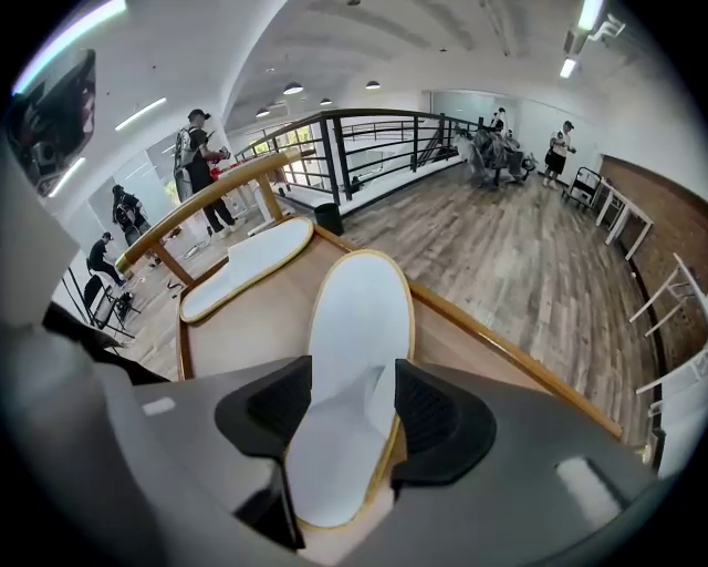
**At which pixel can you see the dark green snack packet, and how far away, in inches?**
I don't see any dark green snack packet in this image.

